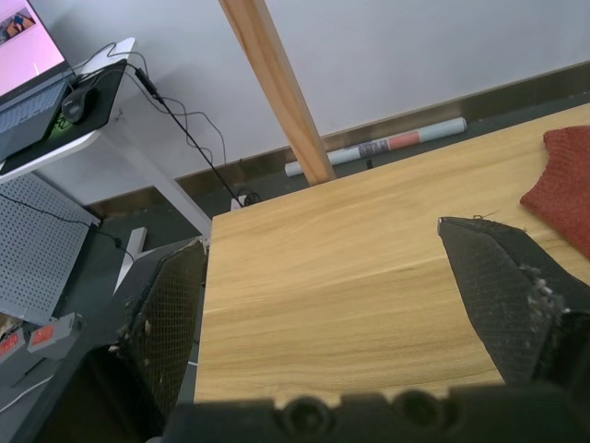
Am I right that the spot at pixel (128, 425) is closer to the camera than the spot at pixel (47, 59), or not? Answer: Yes
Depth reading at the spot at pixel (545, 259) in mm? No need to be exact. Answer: Around 72 millimetres.
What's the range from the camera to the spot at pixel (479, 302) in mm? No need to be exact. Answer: About 86 millimetres.
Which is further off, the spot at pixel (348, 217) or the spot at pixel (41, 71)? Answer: the spot at pixel (41, 71)
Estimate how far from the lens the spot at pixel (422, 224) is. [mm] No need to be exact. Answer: Looks like 309 millimetres.
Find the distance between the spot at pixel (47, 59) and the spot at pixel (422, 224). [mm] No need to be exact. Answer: About 1027 millimetres.
